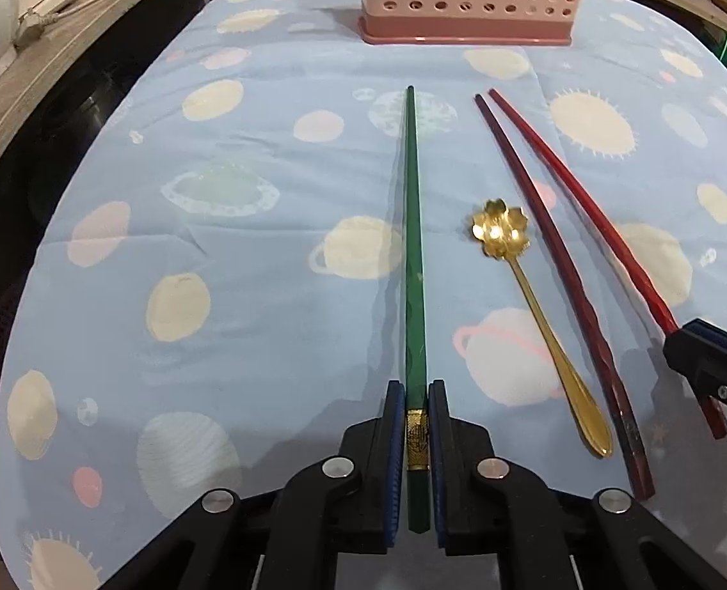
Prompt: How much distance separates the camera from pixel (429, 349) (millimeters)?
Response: 152 mm

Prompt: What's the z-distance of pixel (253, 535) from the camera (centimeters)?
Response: 6.4 cm

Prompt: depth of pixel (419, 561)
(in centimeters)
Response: 11.6 cm

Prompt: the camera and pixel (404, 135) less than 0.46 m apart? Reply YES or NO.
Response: YES

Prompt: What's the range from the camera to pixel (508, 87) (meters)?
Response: 0.225 m

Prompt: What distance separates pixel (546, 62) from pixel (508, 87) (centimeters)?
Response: 6.0 cm

